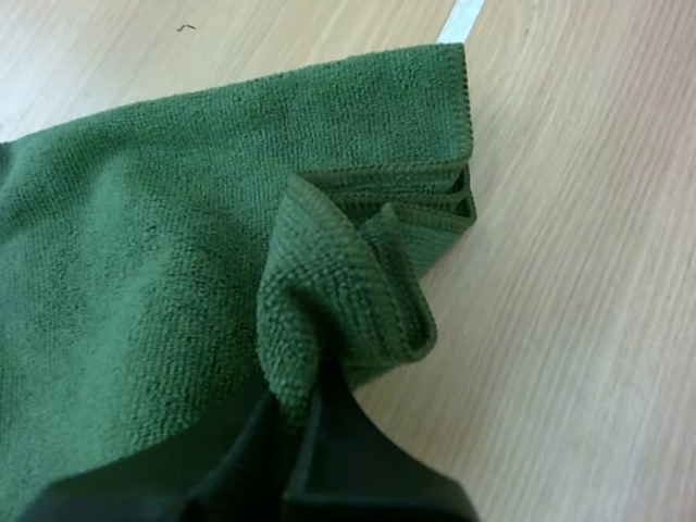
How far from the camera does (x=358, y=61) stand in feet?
0.502

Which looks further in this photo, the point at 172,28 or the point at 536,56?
the point at 172,28

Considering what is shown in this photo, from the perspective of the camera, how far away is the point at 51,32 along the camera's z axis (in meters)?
0.222

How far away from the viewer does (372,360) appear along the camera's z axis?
0.105 meters

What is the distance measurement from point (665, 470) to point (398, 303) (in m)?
0.113

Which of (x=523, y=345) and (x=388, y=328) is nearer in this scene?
(x=388, y=328)

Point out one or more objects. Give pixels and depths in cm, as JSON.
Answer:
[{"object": "cloth", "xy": [326, 315], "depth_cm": 9.9}, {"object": "layers", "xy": [457, 196], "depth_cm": 15.0}]

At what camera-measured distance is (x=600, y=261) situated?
159mm

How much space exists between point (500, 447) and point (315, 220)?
0.353 ft

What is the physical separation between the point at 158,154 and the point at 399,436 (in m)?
0.142

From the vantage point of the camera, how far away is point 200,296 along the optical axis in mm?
135

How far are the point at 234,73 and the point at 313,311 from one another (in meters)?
0.153

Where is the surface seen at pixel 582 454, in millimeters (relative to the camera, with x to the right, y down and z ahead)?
(80, 66, 145)

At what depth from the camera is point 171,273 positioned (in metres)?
0.139

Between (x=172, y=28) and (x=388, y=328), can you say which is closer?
(x=388, y=328)

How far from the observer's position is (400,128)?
0.149 metres

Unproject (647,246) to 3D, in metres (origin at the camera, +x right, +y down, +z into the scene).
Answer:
(0.112, -0.007, 0.158)

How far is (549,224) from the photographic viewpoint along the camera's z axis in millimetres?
165
